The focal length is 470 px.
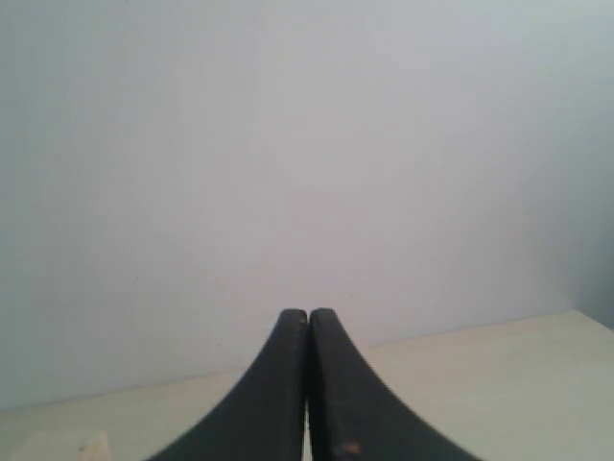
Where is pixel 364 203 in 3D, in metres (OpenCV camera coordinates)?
(0.081, -0.011, 0.654)

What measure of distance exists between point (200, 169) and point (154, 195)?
0.231 feet

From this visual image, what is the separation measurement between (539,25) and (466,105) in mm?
131

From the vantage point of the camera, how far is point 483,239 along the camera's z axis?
0.683 meters

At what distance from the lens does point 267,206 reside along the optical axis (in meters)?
0.644

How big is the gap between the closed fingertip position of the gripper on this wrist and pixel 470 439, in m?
0.452

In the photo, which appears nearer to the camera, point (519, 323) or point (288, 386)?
point (288, 386)

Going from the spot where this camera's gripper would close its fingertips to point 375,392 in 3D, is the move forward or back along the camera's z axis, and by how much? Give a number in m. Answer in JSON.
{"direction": "back", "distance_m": 0.040}

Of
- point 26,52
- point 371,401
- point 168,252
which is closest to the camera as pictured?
point 371,401

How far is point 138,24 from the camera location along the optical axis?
1.820 feet

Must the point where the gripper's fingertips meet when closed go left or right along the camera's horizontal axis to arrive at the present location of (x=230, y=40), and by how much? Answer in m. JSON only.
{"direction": "left", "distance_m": 0.090}

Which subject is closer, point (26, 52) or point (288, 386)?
point (288, 386)

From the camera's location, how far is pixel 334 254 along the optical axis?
67.1 cm

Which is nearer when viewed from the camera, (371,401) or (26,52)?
(371,401)

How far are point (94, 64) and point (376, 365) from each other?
529 mm

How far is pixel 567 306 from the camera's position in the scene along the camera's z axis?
28.50 inches

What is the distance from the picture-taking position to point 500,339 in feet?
2.238

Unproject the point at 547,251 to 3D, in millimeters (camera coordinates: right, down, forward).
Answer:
(353, 58, 697)

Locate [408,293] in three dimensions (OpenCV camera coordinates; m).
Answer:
(0.151, 0.121, 0.696)

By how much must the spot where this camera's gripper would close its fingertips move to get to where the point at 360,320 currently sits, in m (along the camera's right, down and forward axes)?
(0.081, 0.130, 0.581)

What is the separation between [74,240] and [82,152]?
12.0 cm

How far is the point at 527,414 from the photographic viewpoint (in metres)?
0.515

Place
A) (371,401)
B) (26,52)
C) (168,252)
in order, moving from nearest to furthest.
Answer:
(371,401)
(26,52)
(168,252)

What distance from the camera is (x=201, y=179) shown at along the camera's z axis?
62.5cm

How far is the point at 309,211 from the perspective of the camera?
0.651 metres

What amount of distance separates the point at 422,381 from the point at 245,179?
34.6 centimetres

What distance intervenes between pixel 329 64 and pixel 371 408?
22.26 inches
